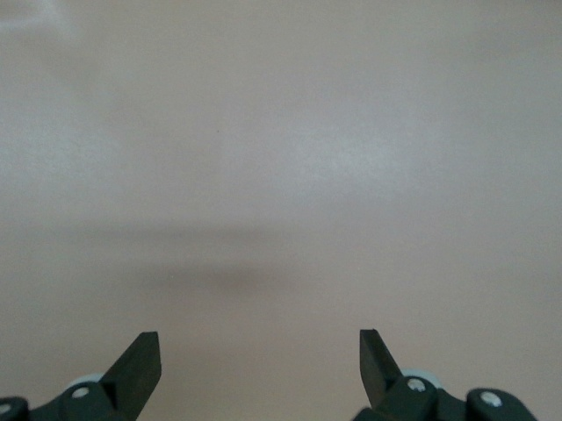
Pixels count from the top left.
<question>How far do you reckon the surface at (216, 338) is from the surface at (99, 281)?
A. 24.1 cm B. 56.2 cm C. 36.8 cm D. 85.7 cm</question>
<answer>A. 24.1 cm</answer>
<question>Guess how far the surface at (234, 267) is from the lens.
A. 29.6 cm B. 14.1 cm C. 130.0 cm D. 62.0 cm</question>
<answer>D. 62.0 cm</answer>
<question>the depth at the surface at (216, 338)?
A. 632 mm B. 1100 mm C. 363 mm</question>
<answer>A. 632 mm</answer>
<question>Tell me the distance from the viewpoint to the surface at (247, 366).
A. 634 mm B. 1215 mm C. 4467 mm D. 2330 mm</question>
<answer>A. 634 mm</answer>
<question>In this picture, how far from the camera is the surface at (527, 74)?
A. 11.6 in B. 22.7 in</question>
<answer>B. 22.7 in</answer>
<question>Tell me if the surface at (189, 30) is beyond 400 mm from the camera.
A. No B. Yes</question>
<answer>B. Yes</answer>
